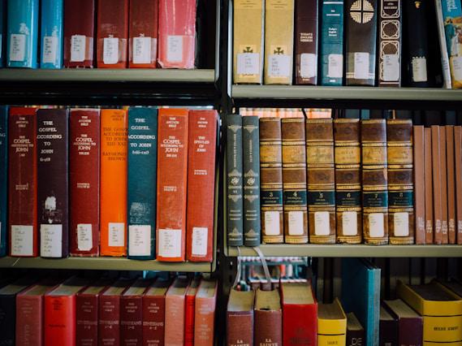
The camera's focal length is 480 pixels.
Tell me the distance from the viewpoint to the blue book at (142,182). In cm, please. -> The depth is 77.2cm.
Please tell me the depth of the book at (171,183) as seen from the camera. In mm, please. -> 767mm from the camera.
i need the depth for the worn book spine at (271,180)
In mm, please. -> The depth is 797mm.
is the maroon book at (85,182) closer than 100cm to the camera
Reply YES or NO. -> YES
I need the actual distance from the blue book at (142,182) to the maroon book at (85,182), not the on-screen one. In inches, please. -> That's roughly 3.6in.
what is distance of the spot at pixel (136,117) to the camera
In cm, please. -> 77.1cm.
